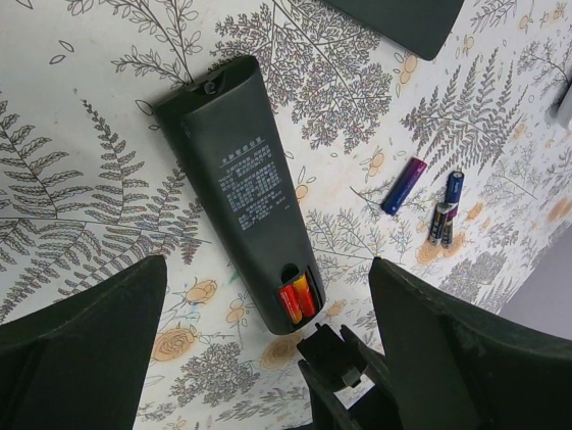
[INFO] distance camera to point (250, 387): 31.6 centimeters
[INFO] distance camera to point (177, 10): 14.3 centimeters
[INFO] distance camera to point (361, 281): 33.0 centimeters
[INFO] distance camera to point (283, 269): 22.9 centimeters
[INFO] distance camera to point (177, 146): 15.9 centimeters
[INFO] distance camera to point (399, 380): 11.8 centimeters
